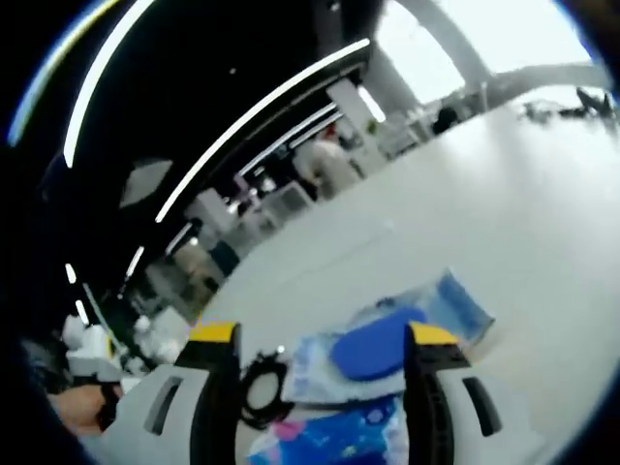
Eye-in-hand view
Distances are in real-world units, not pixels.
Distance of pixel (287, 123) relative to pixel (289, 288)? Roughly is fine. Say it as you would aloud.
five hundred fifty-seven centimetres
Say whether the wipes seen at (373, 351) sits closer to the lens than pixel (343, 318) does. Yes or no?
yes
Can you estimate how far the wipes seen at (373, 351) is from pixel (343, 318)? Roughly is fine. Say it as you would aloud.
nine centimetres
Which one is closer to the lens, pixel (354, 112) or pixel (289, 288), in this image?
pixel (289, 288)
distance from camera to pixel (287, 123)? Roughly is fine. Say it as you would aloud.
four hundred ninety-five centimetres
Which of pixel (200, 304) and pixel (344, 185) is at the greater distance from the camera?
pixel (200, 304)
